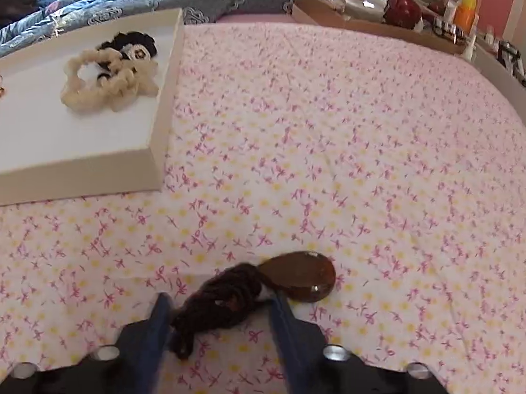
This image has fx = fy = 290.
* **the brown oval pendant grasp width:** 2.3cm
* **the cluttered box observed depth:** 35.2cm
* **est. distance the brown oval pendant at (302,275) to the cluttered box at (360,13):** 48.1cm
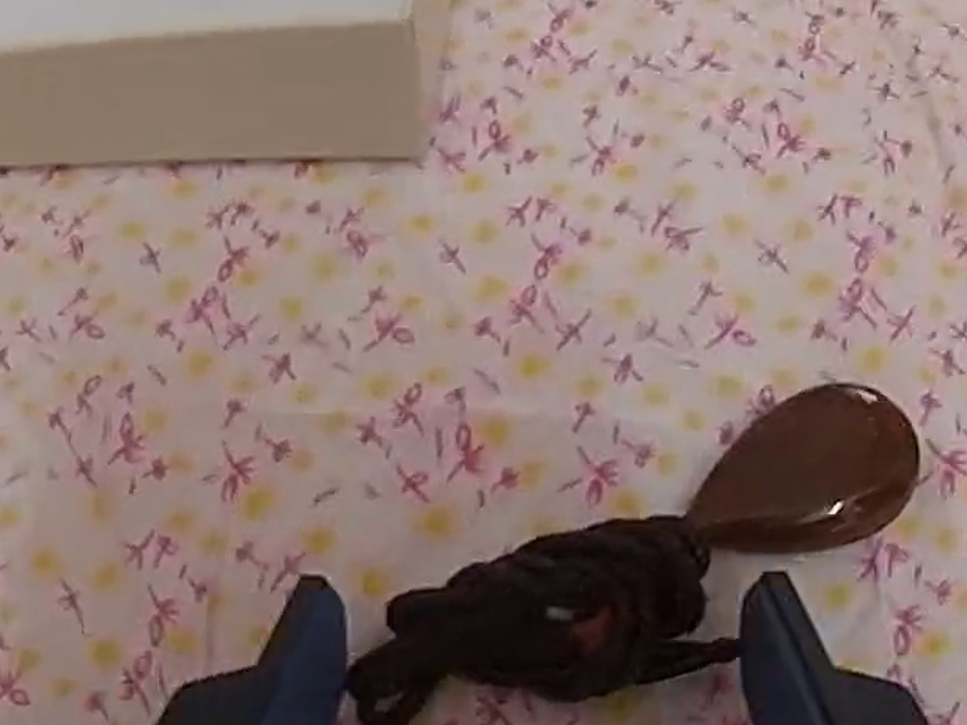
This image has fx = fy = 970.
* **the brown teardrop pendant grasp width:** 2.4cm
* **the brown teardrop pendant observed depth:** 13.8cm
